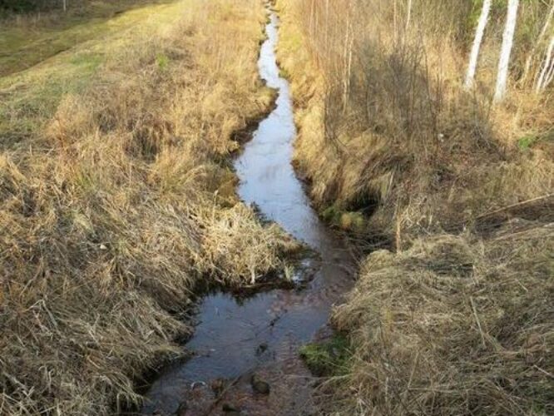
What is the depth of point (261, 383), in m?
6.000
